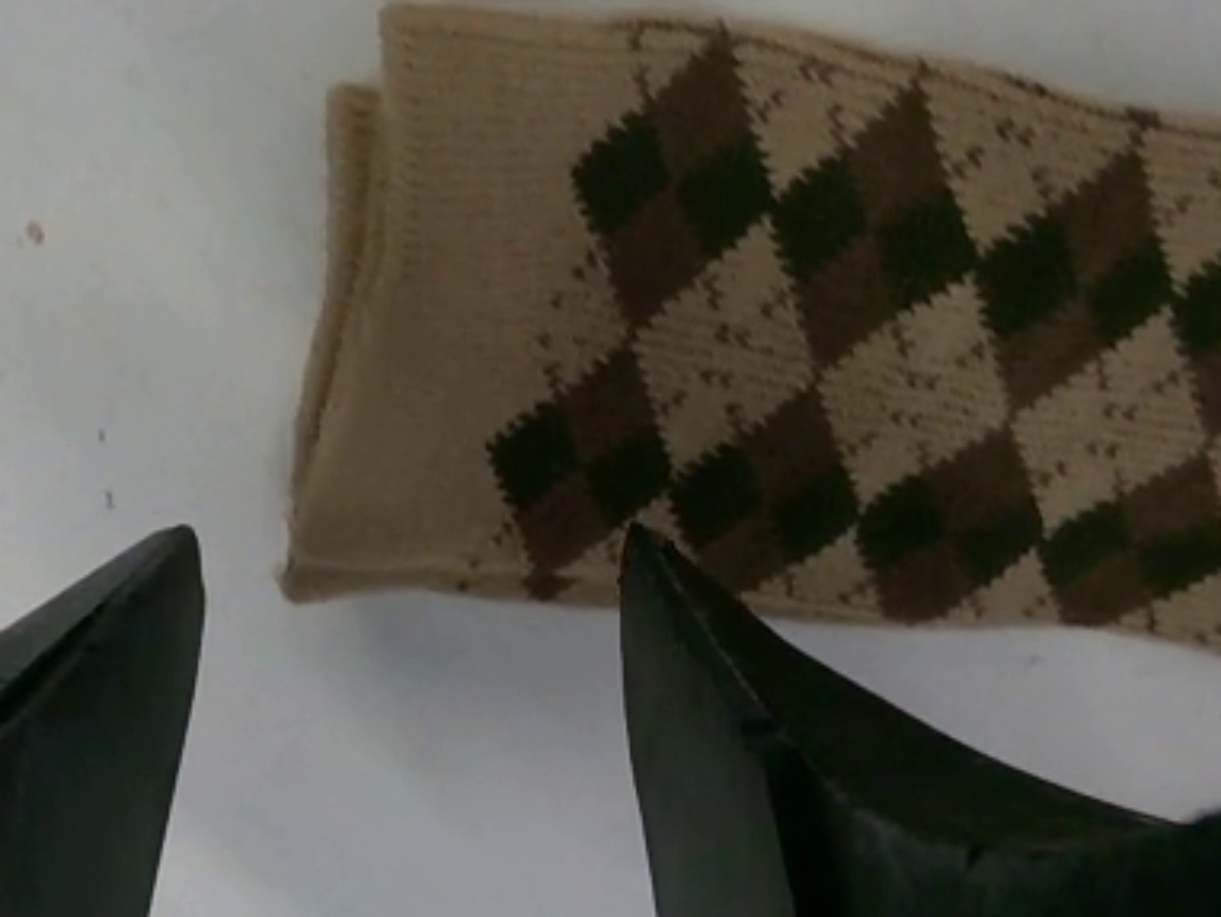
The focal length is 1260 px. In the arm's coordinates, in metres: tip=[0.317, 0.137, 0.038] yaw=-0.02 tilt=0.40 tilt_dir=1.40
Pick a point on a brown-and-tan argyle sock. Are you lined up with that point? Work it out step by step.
Brown-and-tan argyle sock: at (931, 340)
Where the gripper would land: (403, 498)
Error right in the picture: about 0.069 m
Error up in the picture: about 0.018 m
Picture right, in the arm's axes = (cos(yaw), sin(yaw)) = (cos(-0.02), sin(-0.02)) = (1.000, -0.020)
Picture up, in the arm's axes = (-sin(yaw), cos(yaw)) = (0.020, 1.000)
Move = error right * picture right + error up * picture up = 0.069 * (1.000, -0.020) + 0.018 * (0.020, 1.000) = (0.069, 0.017) m
Target = tip + move = (0.317, 0.137) + (0.069, 0.017) = (0.386, 0.154) m
Distance to move = sqrt(0.069^2 + 0.017^2) = 0.071 m
Lined up (within 0.02 m)? 0.071 >= 0.02, so no
